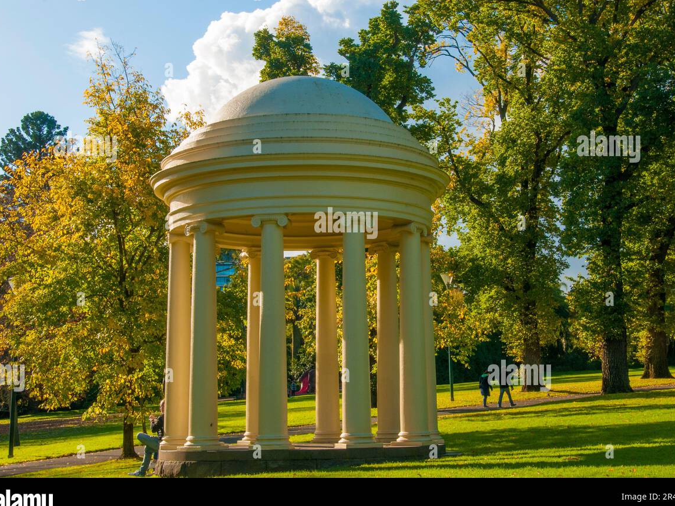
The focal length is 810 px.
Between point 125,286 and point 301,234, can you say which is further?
point 125,286

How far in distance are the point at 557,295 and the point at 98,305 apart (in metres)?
29.9

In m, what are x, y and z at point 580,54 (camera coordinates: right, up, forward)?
(12.71, 10.39, 42.06)

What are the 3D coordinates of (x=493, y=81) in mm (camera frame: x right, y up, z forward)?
(9295, 10222, 47816)

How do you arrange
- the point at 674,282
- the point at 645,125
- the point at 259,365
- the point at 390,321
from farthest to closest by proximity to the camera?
1. the point at 674,282
2. the point at 645,125
3. the point at 390,321
4. the point at 259,365

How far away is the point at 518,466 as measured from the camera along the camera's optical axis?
20326 mm

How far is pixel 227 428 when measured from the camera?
4854 cm

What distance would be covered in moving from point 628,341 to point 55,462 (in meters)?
49.8

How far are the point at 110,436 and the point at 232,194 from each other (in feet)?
109

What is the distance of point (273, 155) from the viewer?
875 inches

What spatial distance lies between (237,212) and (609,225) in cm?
2453

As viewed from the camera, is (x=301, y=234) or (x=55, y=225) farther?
(x=55, y=225)

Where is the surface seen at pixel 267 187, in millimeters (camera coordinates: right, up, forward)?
(-1973, 1849, 22767)

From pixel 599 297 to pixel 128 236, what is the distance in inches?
930

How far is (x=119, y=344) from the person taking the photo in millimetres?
31868

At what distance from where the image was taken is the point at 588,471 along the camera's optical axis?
18531 millimetres

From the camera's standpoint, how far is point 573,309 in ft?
142

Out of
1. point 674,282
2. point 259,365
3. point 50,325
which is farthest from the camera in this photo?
point 674,282

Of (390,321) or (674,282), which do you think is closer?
(390,321)

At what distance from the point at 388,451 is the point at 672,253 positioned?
121 feet

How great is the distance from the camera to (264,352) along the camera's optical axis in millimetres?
22374

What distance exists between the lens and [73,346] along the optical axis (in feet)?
105

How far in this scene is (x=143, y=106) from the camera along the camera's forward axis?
36.2m
